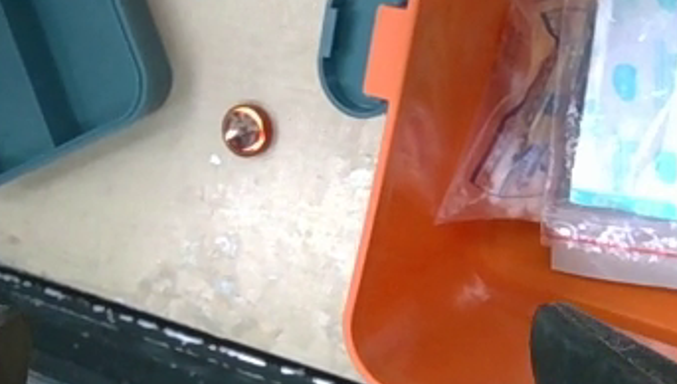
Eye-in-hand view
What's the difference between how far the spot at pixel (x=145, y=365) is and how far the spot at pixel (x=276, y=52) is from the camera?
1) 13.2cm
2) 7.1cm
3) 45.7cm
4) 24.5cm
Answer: 2)
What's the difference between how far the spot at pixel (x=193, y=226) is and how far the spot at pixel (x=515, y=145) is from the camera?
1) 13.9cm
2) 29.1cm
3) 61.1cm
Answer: 1)
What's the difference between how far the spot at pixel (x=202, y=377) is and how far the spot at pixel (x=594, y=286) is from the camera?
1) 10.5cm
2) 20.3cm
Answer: 1)
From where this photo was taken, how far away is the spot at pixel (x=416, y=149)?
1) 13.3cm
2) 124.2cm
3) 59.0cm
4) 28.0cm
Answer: 4)
